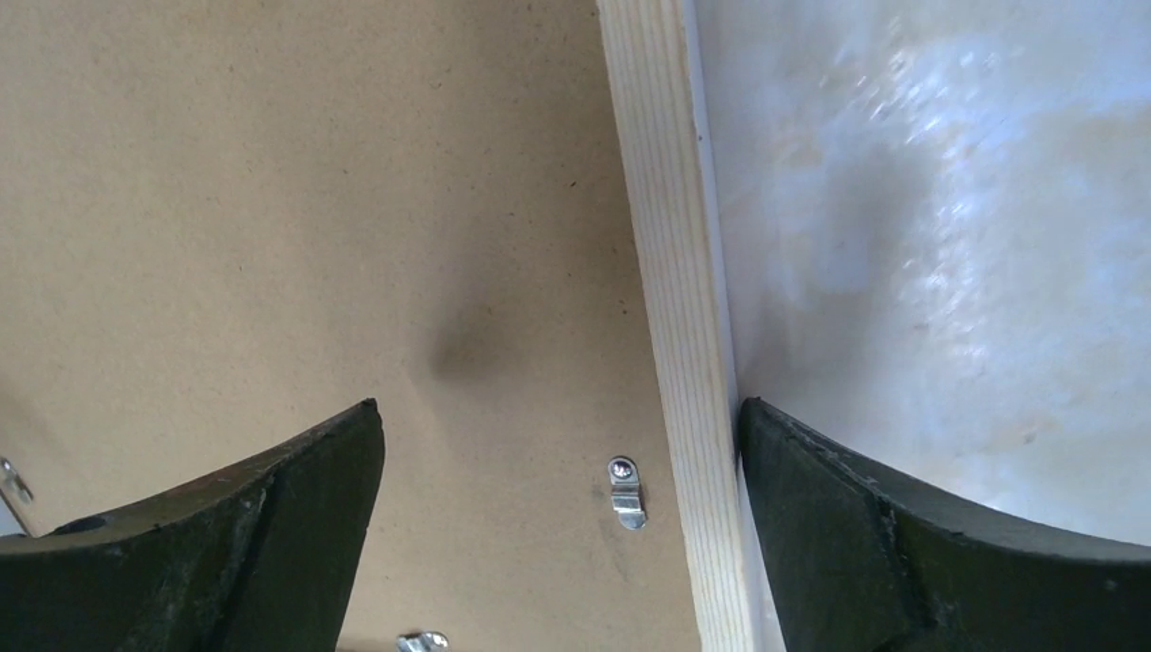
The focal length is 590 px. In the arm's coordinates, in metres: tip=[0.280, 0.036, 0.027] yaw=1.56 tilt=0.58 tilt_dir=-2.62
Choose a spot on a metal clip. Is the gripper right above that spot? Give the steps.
Metal clip: pixel (620, 467)
Where the gripper would land: (572, 394)
Offset right in the image ~ 0.014 m
Offset up in the image ~ -0.021 m
Image right, in the arm's axes = (cos(yaw), sin(yaw)) = (cos(1.56), sin(1.56)) = (0.011, 1.000)
Image up, in the arm's axes = (-sin(yaw), cos(yaw)) = (-1.000, 0.011)
Move = offset right * image right + offset up * image up = 0.014 * (0.011, 1.000) + (-0.021) * (-1.000, 0.011) = (0.021, 0.014) m
Goal = tip + move = (0.280, 0.036) + (0.021, 0.014) = (0.301, 0.050) m
Distance to move = sqrt(0.021**2 + 0.014**2) = 0.025 m
Lined up (within 0.02 m)? 0.025 >= 0.02, so no
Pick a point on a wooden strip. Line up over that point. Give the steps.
Wooden strip: pixel (649, 26)
Where the gripper would land: (572, 394)
Offset right in the image ~ 0.018 m
Offset up in the image ~ 0.087 m
Image right, in the arm's axes = (cos(yaw), sin(yaw)) = (cos(1.56), sin(1.56)) = (0.011, 1.000)
Image up, in the arm's axes = (-sin(yaw), cos(yaw)) = (-1.000, 0.011)
Move = offset right * image right + offset up * image up = 0.018 * (0.011, 1.000) + 0.087 * (-1.000, 0.011) = (-0.087, 0.019) m
Goal = tip + move = (0.280, 0.036) + (-0.087, 0.019) = (0.193, 0.055) m
Distance to move = sqrt((-0.087)**2 + 0.019**2) = 0.089 m
Already lined up (within 0.02 m)? 0.089 >= 0.02, so no
